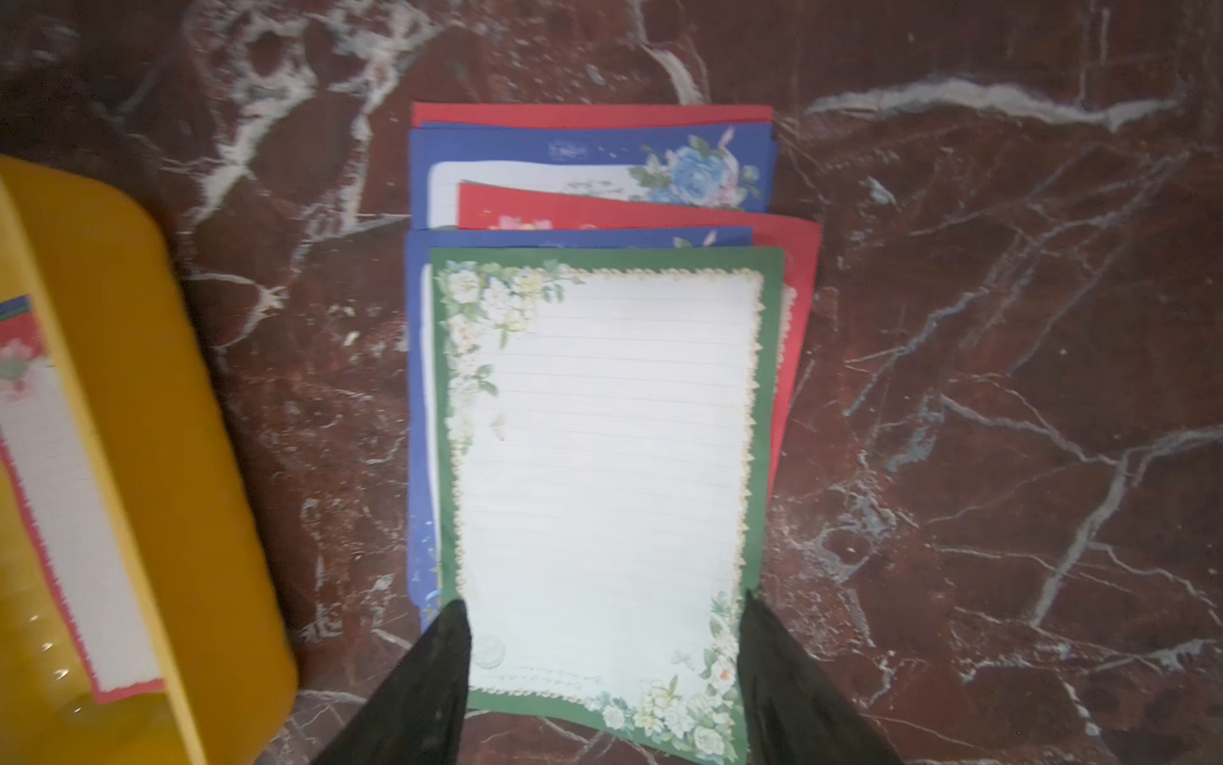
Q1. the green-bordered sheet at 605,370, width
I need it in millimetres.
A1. About 170 mm

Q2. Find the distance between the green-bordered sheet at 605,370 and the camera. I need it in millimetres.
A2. About 213 mm

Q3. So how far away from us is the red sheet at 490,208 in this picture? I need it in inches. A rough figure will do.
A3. About 8 in

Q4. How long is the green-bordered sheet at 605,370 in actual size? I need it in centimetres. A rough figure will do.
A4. About 25 cm

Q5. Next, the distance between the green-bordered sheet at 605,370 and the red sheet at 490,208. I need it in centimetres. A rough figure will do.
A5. About 9 cm

